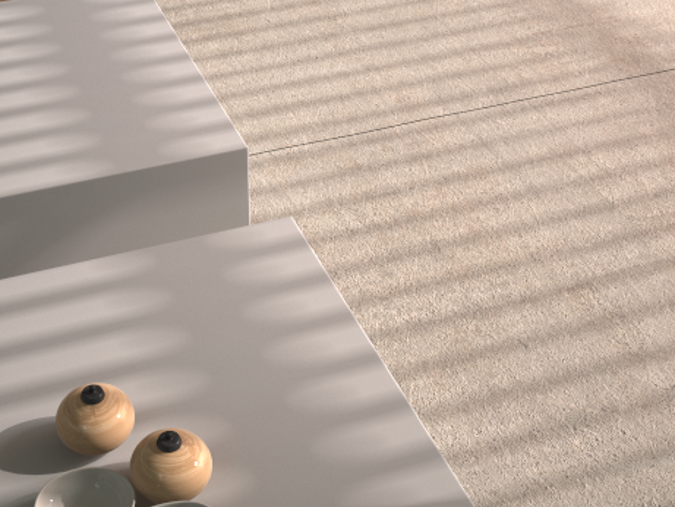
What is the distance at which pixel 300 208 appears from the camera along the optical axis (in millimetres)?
2960

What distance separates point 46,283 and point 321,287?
0.49 metres

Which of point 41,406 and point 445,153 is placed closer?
point 41,406

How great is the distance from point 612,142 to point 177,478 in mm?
1692

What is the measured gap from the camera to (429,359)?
101 inches

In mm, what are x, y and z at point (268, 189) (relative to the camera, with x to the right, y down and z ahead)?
(-159, -147, 3019)

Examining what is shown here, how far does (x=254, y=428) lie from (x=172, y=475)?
0.68 feet

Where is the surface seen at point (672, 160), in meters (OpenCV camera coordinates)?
(0.79, -0.22, 3.14)

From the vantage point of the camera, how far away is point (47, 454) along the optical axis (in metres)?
2.00

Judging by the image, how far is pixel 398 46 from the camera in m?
3.60

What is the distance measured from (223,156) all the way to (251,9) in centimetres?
120

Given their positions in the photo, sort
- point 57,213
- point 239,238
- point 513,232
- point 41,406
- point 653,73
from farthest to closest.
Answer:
point 653,73 > point 513,232 > point 57,213 > point 239,238 > point 41,406

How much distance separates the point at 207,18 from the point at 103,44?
71 centimetres

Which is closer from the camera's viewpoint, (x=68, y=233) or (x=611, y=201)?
(x=68, y=233)

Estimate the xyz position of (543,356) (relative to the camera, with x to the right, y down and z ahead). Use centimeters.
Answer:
(39, 19, 258)

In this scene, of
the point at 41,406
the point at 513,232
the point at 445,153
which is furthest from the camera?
the point at 445,153

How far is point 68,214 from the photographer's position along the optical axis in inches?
103

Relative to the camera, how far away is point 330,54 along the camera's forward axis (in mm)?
3551

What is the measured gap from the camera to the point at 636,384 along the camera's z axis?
252cm

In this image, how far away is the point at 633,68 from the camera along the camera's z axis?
350cm

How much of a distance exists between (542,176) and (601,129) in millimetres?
273

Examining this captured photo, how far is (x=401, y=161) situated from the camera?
10.2 ft

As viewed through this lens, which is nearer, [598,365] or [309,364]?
[309,364]
